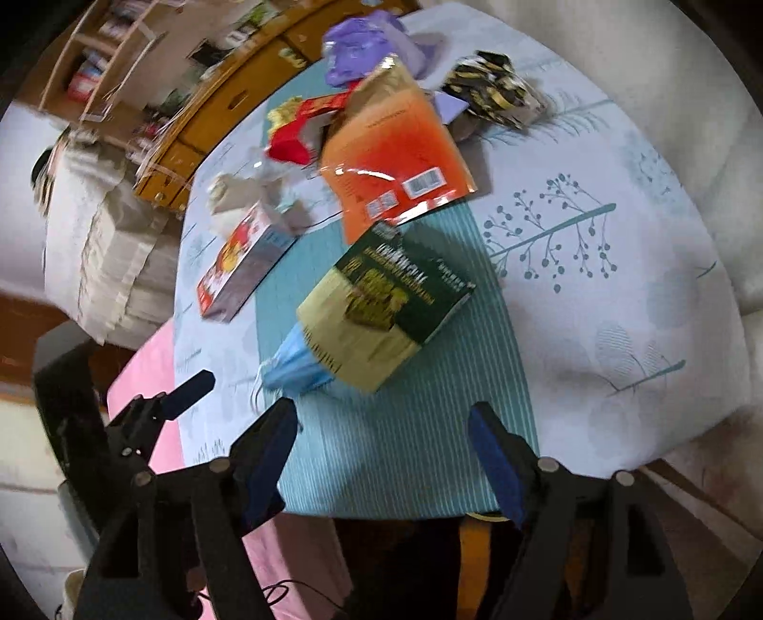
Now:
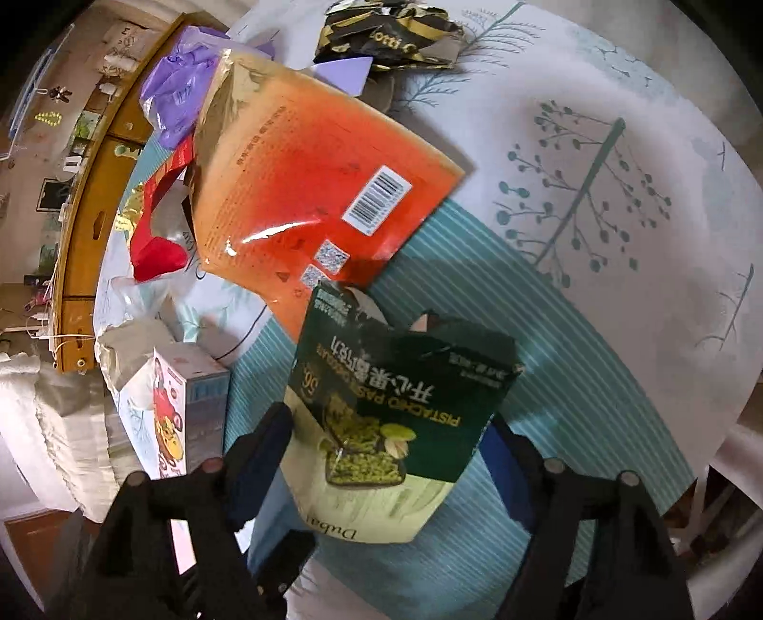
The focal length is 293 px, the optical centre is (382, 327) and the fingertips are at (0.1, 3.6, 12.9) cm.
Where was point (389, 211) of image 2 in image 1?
[428, 191]
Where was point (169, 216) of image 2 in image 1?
[308, 129]
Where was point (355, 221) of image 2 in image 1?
[408, 188]
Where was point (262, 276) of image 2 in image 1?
[347, 193]
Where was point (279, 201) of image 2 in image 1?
[377, 158]
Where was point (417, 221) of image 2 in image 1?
[438, 203]
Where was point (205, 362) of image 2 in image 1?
[284, 226]
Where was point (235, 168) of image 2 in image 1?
[365, 128]
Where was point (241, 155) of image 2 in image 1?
[372, 123]
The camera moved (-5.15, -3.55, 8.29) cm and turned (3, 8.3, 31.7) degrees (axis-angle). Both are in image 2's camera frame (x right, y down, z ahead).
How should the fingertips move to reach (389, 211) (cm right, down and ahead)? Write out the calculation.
Same point in image 1: (428, 191)
Lens distortion: too large to triangulate
Estimated depth ~ 11.5 cm
Right of the camera ~ 0.3 cm
Down from the camera ~ -4.9 cm
Offset = (right, down, depth) - fingertips = (0.3, -4.9, 11.5) - (0.1, 3.6, 12.9) = (0.2, -8.5, -1.4) cm
Is that point where the fingertips would close? no
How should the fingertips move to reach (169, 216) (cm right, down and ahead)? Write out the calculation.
Same point in image 1: (308, 129)
Lens distortion: too large to triangulate
Estimated depth ~ 18.5 cm
Right of the camera ~ -18.1 cm
Down from the camera ~ -9.4 cm
Offset = (right, down, depth) - fingertips = (-18.1, -9.4, 18.5) - (0.1, 3.6, 12.9) = (-18.2, -13.0, 5.6) cm
Is that point where the fingertips would close? no
